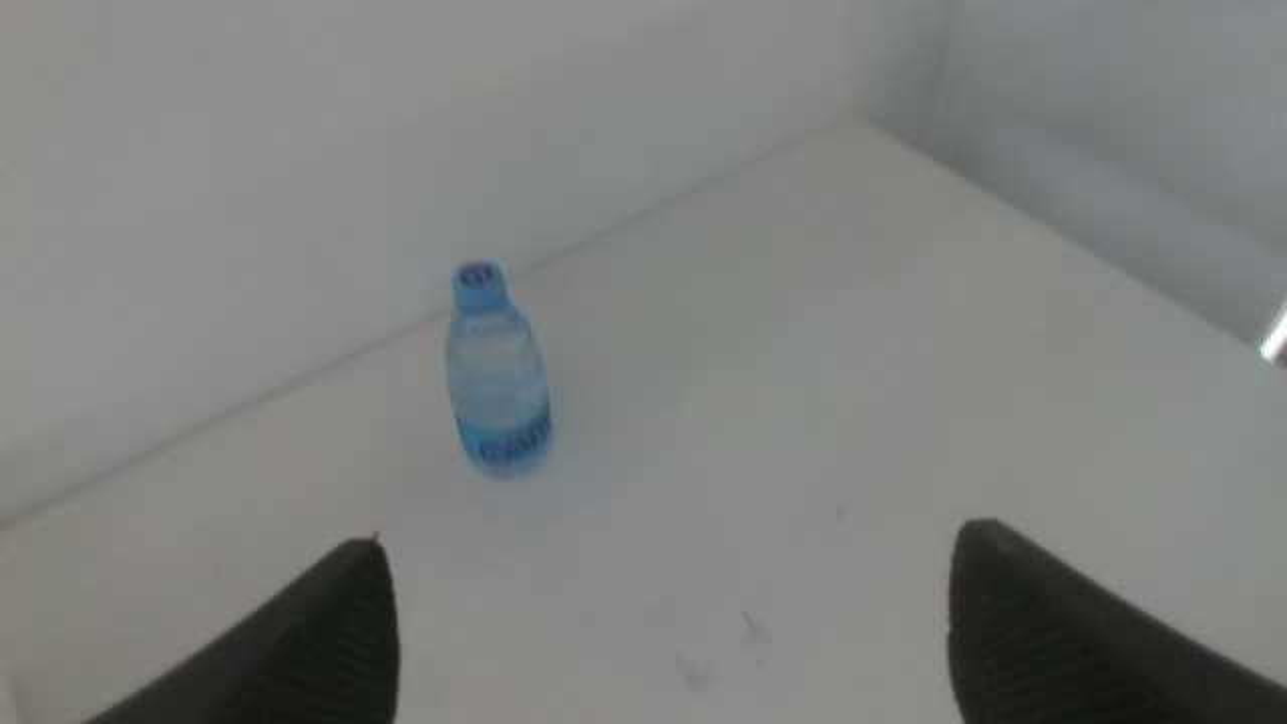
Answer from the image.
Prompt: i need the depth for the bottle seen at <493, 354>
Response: That's 57 cm.

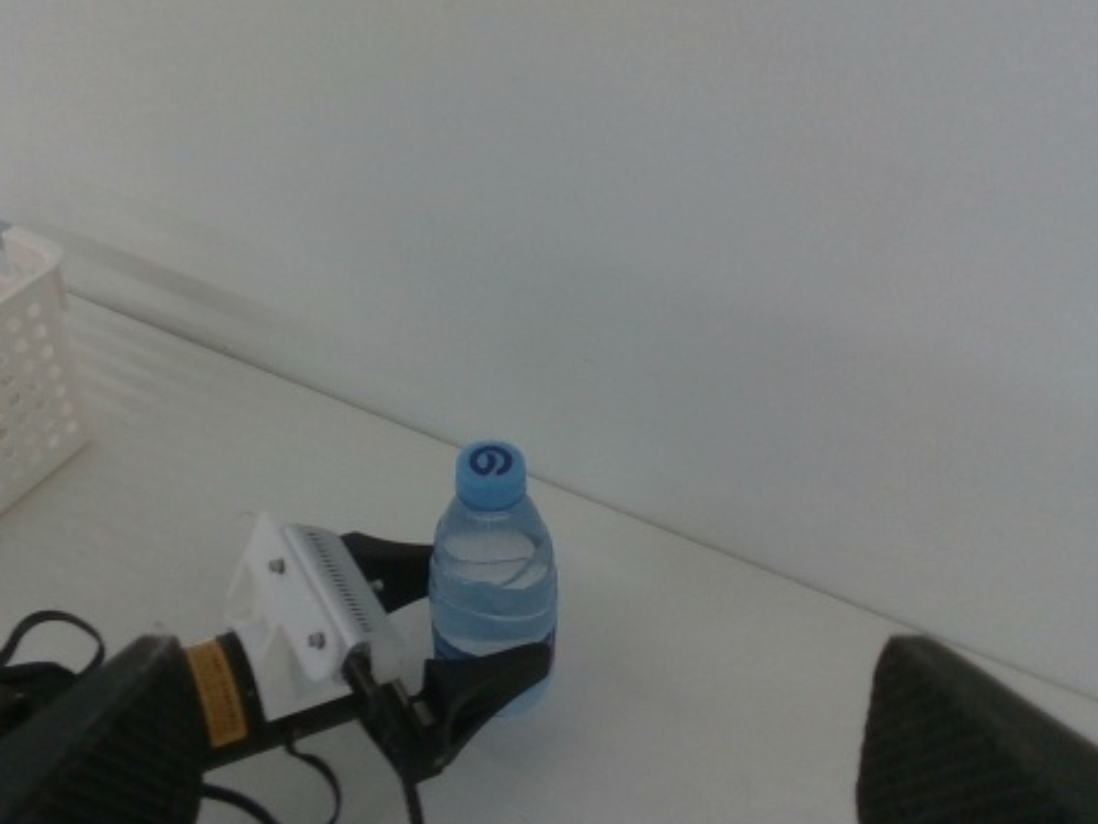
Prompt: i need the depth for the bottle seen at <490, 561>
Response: That's 49 cm.

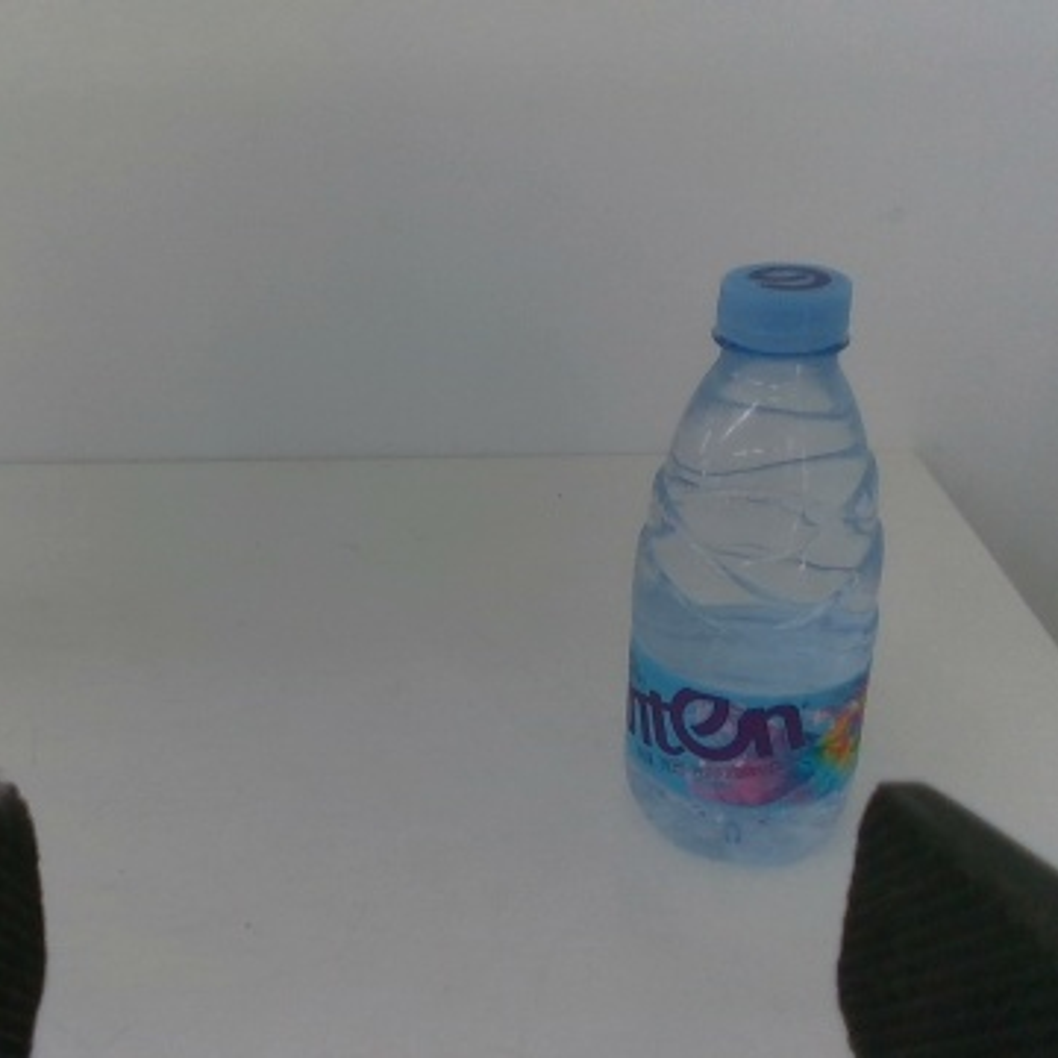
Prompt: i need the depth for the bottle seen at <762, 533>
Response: That's 33 cm.

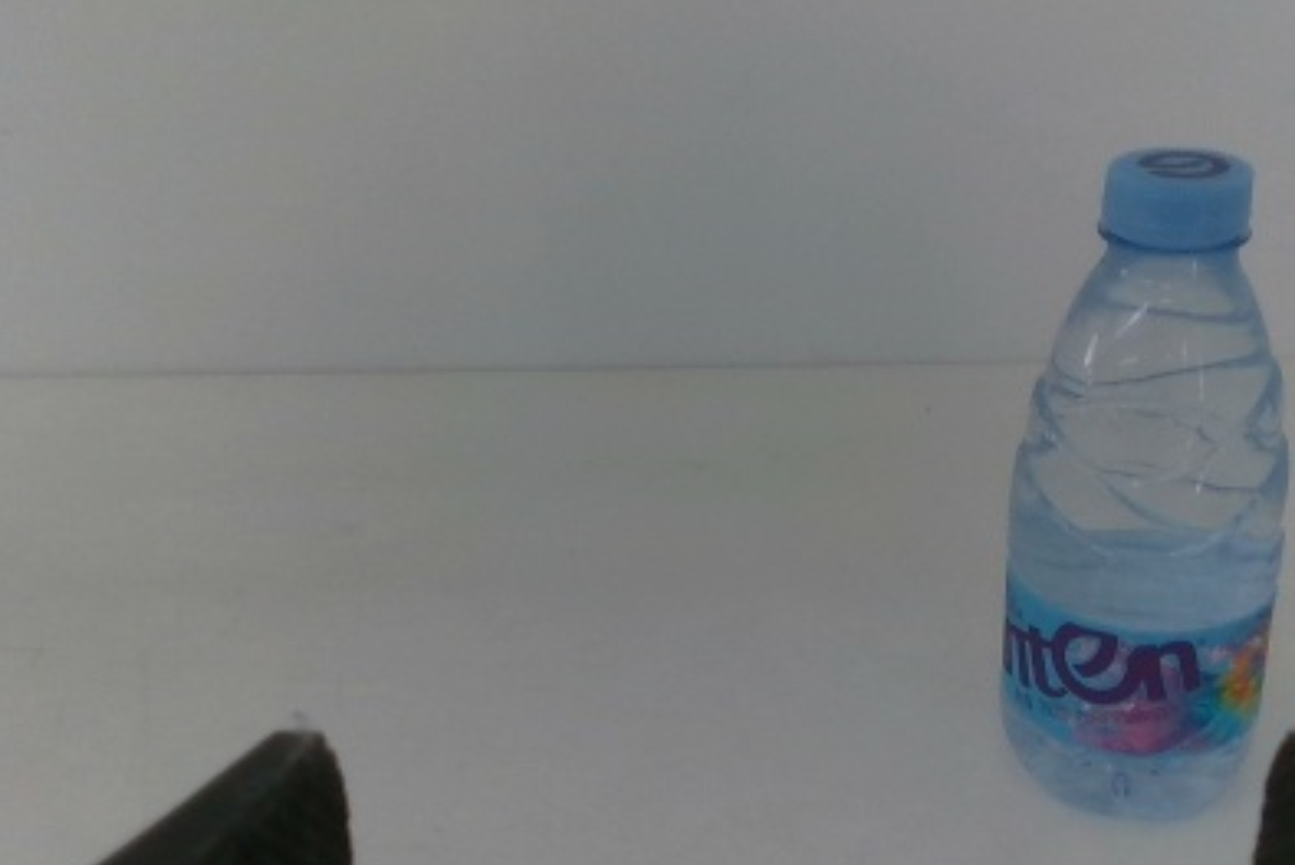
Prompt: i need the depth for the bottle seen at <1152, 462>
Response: That's 33 cm.

